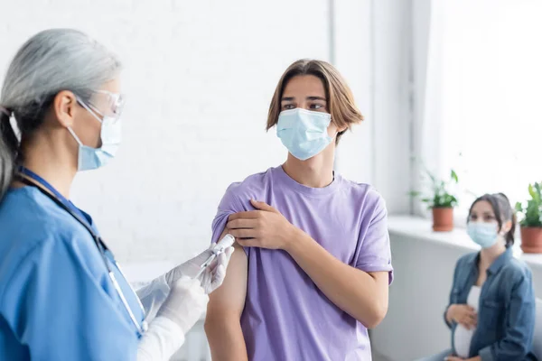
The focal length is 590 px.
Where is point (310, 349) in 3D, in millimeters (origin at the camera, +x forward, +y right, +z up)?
(1182, 78, -337)

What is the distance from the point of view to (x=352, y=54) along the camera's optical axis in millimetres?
3229

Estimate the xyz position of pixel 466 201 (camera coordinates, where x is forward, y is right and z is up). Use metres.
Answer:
(3.00, 0.99, -0.11)

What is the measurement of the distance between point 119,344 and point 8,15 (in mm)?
2257

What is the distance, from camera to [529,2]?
2664mm

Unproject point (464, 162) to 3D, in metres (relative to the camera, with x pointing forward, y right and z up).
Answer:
(3.01, 0.98, 0.09)

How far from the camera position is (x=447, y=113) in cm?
310

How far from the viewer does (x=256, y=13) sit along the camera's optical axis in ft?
10.1

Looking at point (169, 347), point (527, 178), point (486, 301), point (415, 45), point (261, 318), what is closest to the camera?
point (169, 347)

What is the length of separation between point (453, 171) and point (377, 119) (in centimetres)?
65

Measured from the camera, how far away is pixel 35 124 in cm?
94

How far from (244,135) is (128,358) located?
2.25 metres

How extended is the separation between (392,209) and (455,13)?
3.64ft

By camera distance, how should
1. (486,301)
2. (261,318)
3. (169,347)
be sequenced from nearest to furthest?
(169,347), (261,318), (486,301)

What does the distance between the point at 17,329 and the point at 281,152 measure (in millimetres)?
2354

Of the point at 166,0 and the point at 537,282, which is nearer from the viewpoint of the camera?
the point at 537,282

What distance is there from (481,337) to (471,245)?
52 cm

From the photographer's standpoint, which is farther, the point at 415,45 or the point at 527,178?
the point at 415,45

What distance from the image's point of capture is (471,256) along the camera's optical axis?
2.21 meters

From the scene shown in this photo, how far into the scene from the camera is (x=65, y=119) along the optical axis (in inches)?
36.9

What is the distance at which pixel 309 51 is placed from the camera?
3172 mm

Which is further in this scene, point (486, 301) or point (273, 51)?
point (273, 51)

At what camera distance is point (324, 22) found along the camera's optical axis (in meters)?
3.20
